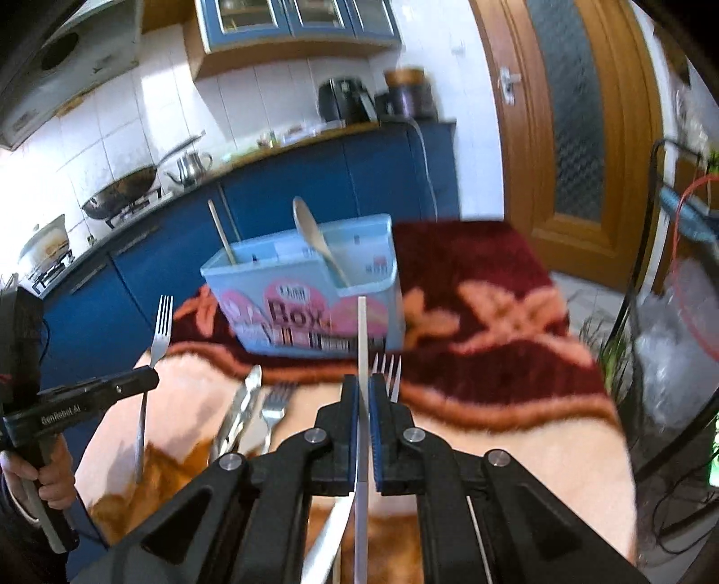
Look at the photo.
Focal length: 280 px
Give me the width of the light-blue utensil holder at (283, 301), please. Somewhere near 13.0 cm.
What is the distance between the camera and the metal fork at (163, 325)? It's about 19.3 cm away.
